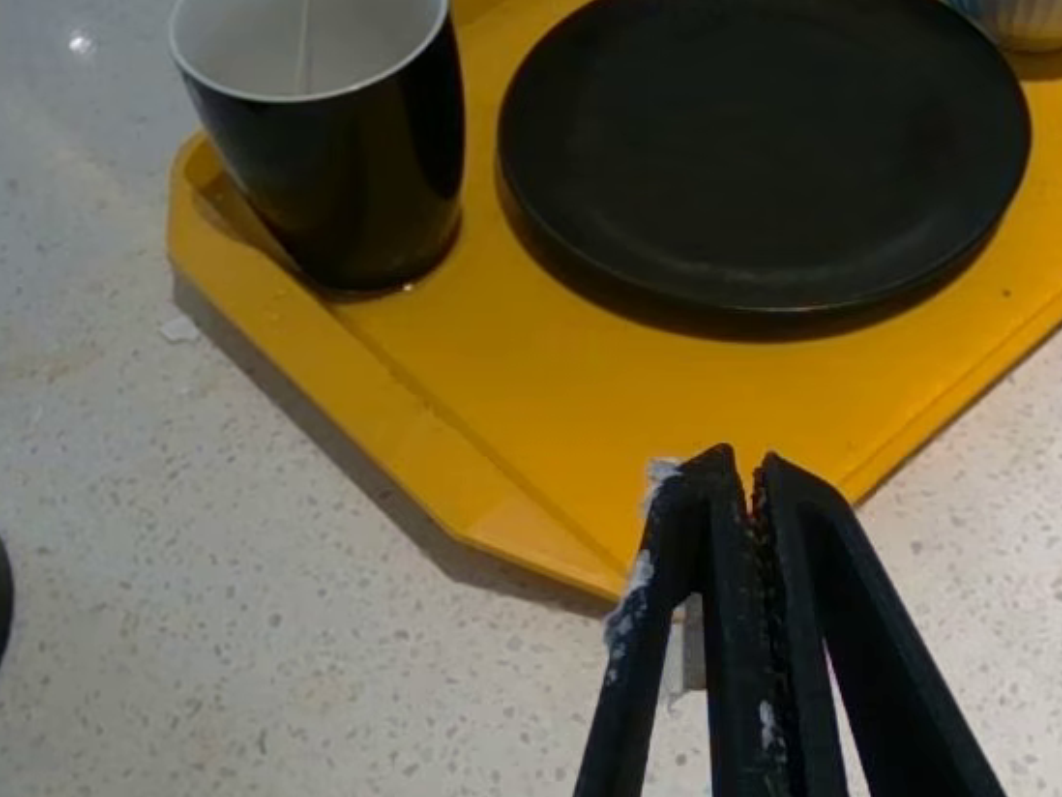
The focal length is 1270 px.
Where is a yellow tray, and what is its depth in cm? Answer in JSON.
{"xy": [496, 385], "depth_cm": 44.0}
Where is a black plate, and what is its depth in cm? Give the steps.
Position in the image: (761, 115)
Edges: (500, 139), (1030, 139)
Apparent size = 1030 − 500 = 530 px
Real size ≈ 20.1 cm
Depth = focal length × real size / apparent size = 1270 × 20.1 / 530 = 48.2 cm
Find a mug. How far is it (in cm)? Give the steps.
Position in the image: (314, 33)
Edges: (210, 131), (460, 91)
Apparent size = √((460 − 210)² + (131 − 91)²) = 253 px
Real size ≈ 8.1 cm
Depth = focal length × real size / apparent size = 1270 × 8.1 / 253 = 40.7 cm
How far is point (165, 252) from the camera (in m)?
0.487
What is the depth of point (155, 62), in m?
0.551
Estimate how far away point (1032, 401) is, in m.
0.431
